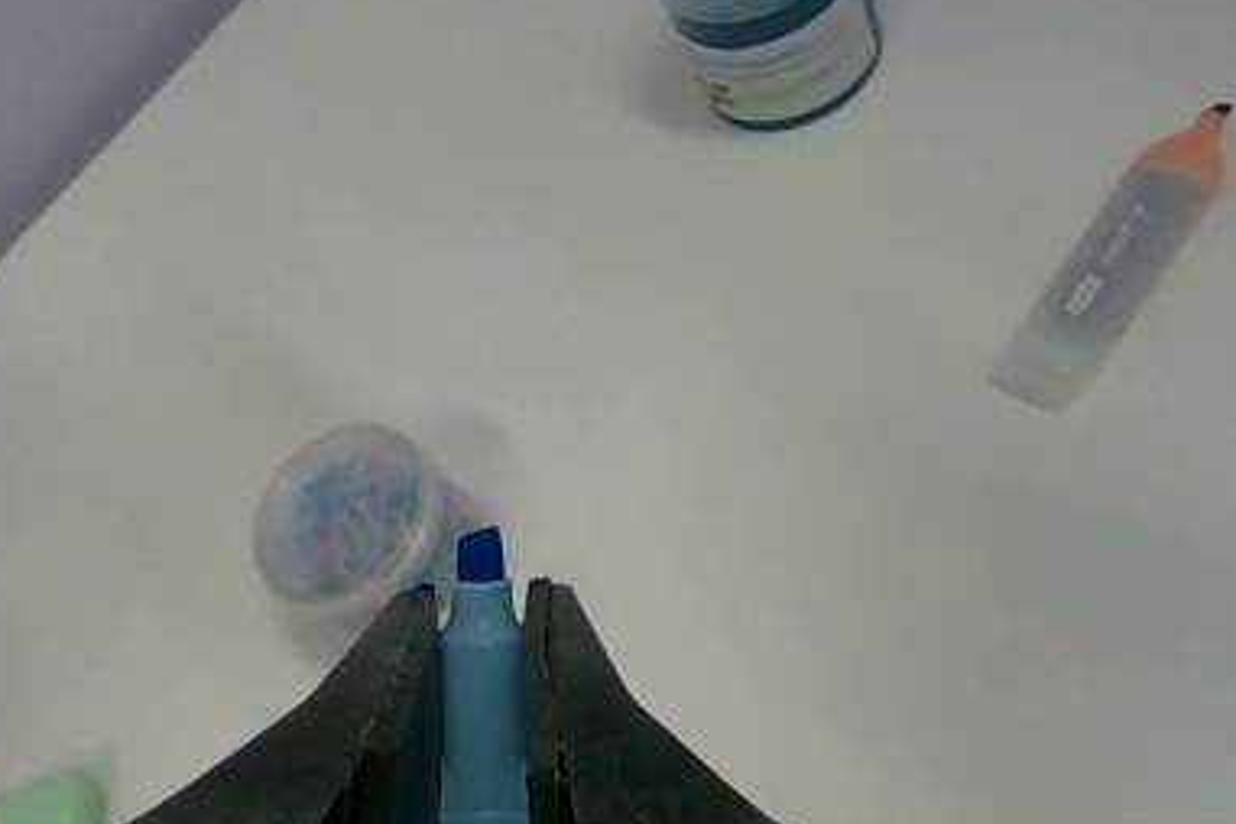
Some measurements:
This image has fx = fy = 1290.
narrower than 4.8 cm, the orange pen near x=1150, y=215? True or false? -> true
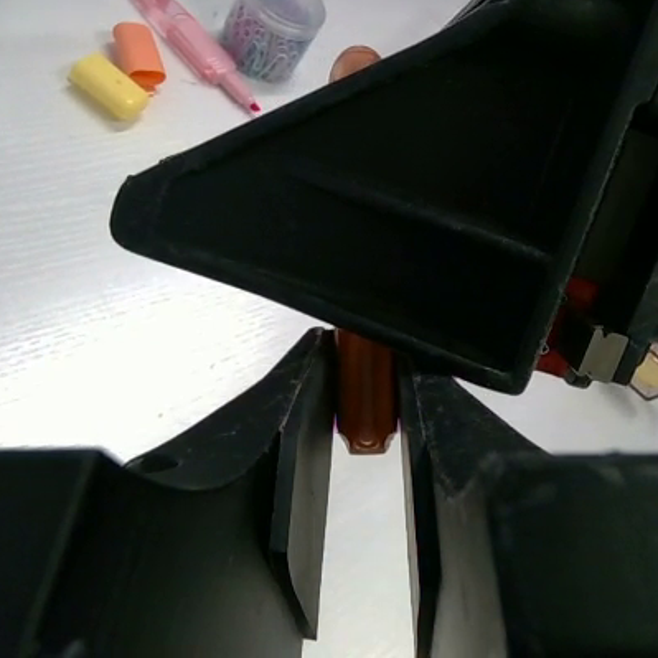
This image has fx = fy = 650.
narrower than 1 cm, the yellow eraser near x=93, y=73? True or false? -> false
